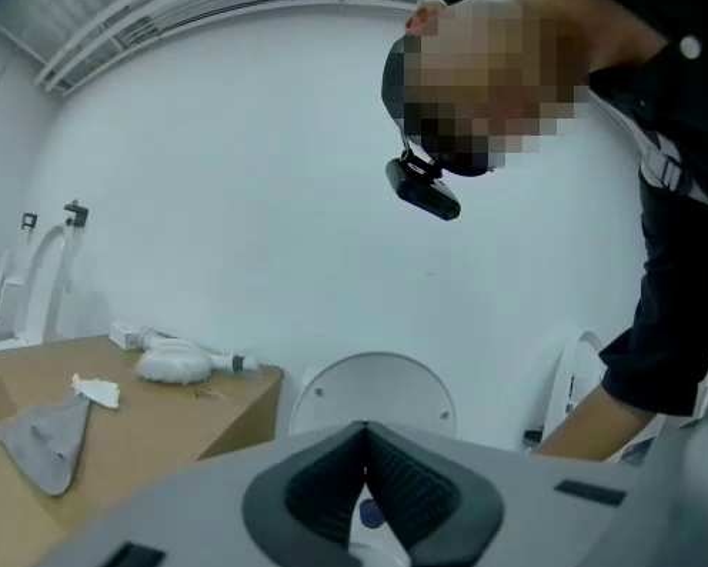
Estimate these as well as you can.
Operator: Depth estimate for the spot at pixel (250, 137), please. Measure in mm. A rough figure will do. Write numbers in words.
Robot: Six hundred seventy-three millimetres
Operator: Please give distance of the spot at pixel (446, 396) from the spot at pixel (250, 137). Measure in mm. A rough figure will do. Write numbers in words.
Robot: Nine hundred seventy-seven millimetres
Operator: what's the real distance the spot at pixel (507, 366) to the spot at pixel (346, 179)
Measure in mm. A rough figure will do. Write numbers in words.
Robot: Eight hundred one millimetres
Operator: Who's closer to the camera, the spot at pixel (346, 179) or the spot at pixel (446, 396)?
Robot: The spot at pixel (446, 396)
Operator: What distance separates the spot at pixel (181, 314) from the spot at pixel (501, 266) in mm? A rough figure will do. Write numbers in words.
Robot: One thousand sixty-one millimetres
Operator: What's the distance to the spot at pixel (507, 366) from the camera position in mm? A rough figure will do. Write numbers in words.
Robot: Five hundred ninety-three millimetres
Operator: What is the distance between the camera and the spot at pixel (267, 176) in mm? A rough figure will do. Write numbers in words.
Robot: Six hundred fifty-four millimetres
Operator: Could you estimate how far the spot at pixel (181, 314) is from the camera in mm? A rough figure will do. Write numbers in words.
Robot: Six hundred four millimetres
